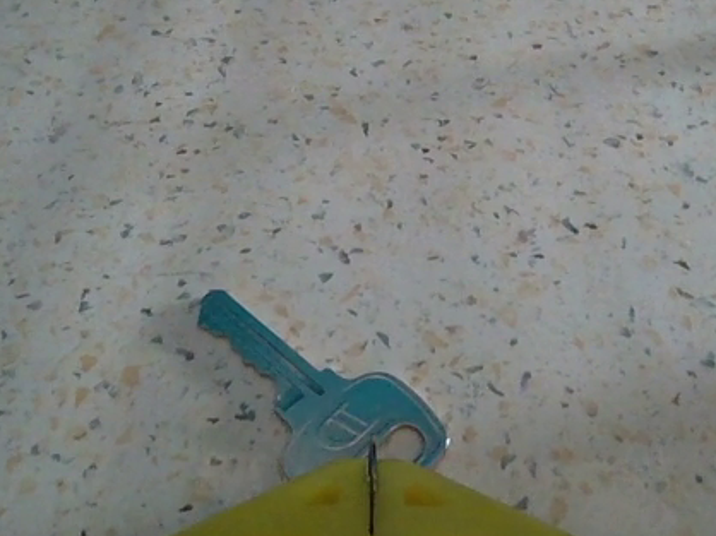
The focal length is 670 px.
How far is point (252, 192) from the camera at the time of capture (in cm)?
14.4

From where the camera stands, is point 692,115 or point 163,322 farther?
point 692,115

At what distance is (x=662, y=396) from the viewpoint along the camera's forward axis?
0.366ft

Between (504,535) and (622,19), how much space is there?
0.15m

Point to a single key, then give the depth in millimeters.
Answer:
[322,398], 113 millimeters

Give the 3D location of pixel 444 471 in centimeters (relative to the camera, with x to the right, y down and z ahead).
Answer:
(1.4, 3.2, 10.6)

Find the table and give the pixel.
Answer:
[535,103]

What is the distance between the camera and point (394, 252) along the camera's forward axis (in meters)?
0.13

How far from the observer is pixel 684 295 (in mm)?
123

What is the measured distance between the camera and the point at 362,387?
0.11 metres

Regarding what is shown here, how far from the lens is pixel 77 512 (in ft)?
0.34

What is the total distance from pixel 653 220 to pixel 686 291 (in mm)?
18

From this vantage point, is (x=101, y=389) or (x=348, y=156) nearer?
(x=101, y=389)

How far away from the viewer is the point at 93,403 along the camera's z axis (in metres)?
0.12

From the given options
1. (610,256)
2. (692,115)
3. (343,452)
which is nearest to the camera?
(343,452)

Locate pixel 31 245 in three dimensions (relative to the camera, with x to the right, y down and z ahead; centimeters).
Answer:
(-6.8, -0.5, 13.8)

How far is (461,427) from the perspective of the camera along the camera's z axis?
11.0 centimetres

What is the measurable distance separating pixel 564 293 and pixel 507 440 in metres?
0.03

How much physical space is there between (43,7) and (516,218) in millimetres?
150
